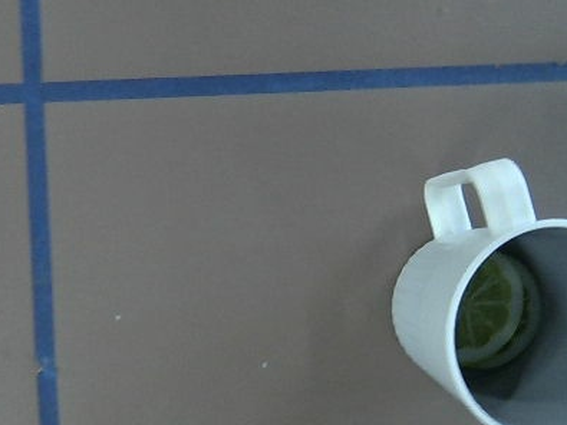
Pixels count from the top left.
the surface at column 550, row 260 camera distance (inches):
12.3
the surface at column 480, row 26 depth (inches):
13.3
depth at the surface at column 114, row 223 (inches):
12.6
the surface at column 88, row 239 range from camera (inches):
12.5
